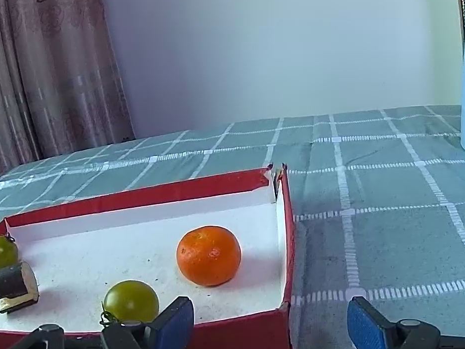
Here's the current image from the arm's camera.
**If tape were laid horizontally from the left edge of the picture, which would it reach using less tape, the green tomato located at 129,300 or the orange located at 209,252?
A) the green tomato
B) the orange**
A

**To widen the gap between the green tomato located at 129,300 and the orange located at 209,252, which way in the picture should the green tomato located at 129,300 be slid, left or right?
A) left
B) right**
A

